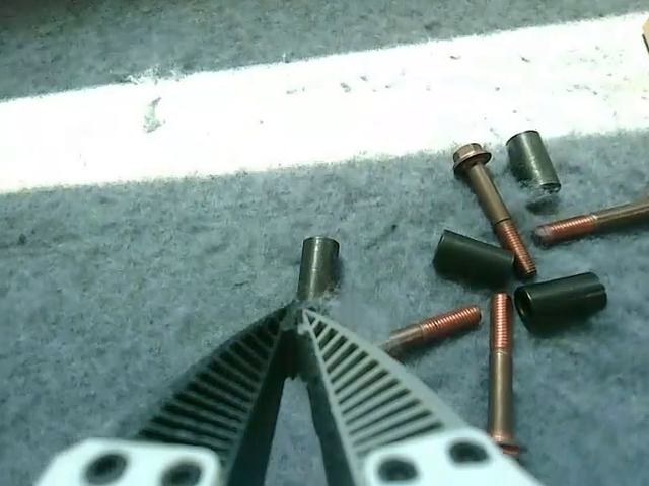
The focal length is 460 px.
1. Need depth of the upright sleeve from the camera.
21.5 centimetres.
2. Give your best guess for how wide the upright sleeve is.
1.8 centimetres.
3. how long the upright sleeve in real life
3.0 centimetres.
